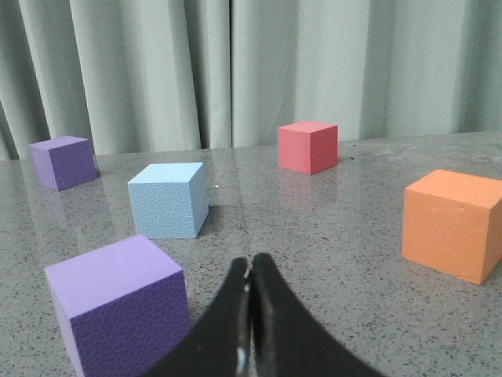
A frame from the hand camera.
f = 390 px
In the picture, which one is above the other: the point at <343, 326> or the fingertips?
The fingertips

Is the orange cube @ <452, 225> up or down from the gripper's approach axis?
Down

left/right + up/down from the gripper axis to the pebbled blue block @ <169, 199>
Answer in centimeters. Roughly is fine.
8 centimeters to the left; 8 centimeters down

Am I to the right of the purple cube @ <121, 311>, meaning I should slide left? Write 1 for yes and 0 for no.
1

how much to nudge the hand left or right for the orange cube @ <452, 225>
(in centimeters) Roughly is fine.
14 centimeters to the right

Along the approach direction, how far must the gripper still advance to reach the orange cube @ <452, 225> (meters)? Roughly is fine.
Around 0.16 meters

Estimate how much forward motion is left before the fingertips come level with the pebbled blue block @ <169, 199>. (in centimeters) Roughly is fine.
Around 24 centimeters

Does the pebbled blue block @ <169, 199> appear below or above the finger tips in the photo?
Above

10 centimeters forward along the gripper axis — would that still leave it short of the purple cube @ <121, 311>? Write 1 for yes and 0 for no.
0

